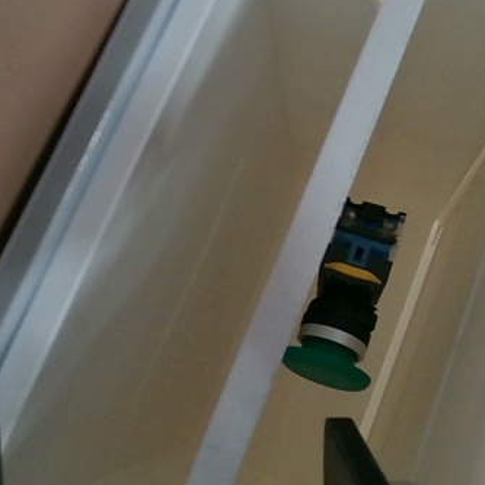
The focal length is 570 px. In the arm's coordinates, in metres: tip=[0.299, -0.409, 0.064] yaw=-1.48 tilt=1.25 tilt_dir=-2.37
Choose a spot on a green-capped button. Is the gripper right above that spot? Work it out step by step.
Green-capped button: pixel (331, 353)
Going straight down, the gripper lands at: (47, 372)
Gap right in the image ≈ 0.072 m
Gap up in the image ≈ -0.050 m, after correcting for the viewing angle (in raw pixels, the point is above the landing spot)
Image right, in the arm's axes = (cos(yaw), sin(yaw)) = (cos(-1.48), sin(-1.48)) = (0.091, -0.996)
Image up, in the arm's axes = (-sin(yaw), cos(yaw)) = (0.996, 0.091)
Move = gap right × image right + gap up × image up = 0.072 × (0.091, -0.996) + (-0.050) × (0.996, 0.091) = (-0.043, -0.076) m
New position = tip + move = (0.299, -0.409) + (-0.043, -0.076) = (0.256, -0.485) m
Length of the move = √((-0.043)² + (-0.076)²) = 0.087 m
Lined up (within 0.02 m)? 0.087 ≥ 0.02, so no
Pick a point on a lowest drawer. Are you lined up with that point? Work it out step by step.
Lowest drawer: pixel (210, 158)
Going straight down, the gripper lands at: (47, 372)
Gap right in the image ≈ 0.115 m
Gap up in the image ≈ -0.012 m, after correcting for the viewing angle (in raw pixels, the point is above the landing spot)
Image right, in the arm's axes = (cos(yaw), sin(yaw)) = (cos(-1.48), sin(-1.48)) = (0.091, -0.996)
Image up, in the arm's axes = (-sin(yaw), cos(yaw)) = (0.996, 0.091)
Move = gap right × image right + gap up × image up = 0.115 × (0.091, -0.996) + (-0.012) × (0.996, 0.091) = (-0.001, -0.116) m
New position = tip + move = (0.299, -0.409) + (-0.001, -0.116) = (0.298, -0.525) m
Length of the move = √((-0.001)² + (-0.116)²) = 0.116 m
Lined up (within 0.02 m)? 0.116 ≥ 0.02, so no
